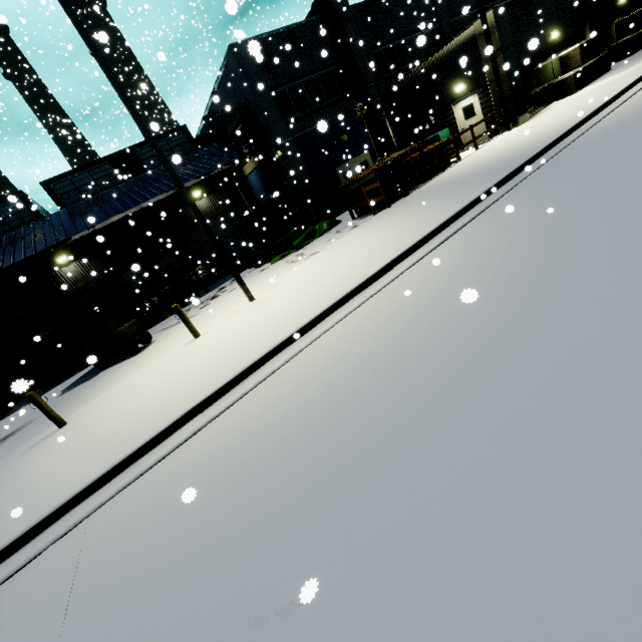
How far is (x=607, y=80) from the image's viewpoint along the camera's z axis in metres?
14.8

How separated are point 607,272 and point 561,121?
1159cm

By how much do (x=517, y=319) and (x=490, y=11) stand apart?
17.7 metres

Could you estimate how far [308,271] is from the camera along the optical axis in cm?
1042

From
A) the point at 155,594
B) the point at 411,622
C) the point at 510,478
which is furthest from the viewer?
the point at 155,594

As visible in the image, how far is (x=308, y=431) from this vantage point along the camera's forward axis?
3977 millimetres

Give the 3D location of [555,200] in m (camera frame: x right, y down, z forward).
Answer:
(4.77, -2.46, 6.54)

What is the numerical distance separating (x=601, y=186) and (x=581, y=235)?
7.12ft

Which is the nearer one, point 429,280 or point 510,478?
point 510,478

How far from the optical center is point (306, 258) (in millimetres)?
13391

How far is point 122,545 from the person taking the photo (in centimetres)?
381

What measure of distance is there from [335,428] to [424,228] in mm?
6193

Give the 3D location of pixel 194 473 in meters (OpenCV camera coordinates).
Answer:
(-1.72, 2.08, 4.36)

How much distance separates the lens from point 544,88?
16656mm

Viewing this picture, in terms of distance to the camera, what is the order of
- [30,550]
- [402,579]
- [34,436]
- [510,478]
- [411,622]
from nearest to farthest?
1. [411,622]
2. [402,579]
3. [510,478]
4. [30,550]
5. [34,436]

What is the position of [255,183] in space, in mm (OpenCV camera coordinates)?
(-4893, -10272, 23906)

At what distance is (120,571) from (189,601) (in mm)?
1248

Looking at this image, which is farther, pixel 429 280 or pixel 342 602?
pixel 429 280

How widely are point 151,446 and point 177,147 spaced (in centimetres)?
2658

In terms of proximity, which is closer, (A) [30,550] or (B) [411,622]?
(B) [411,622]

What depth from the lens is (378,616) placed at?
82.0 inches

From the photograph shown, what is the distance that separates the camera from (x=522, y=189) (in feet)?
26.7

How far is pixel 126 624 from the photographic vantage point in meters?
2.88
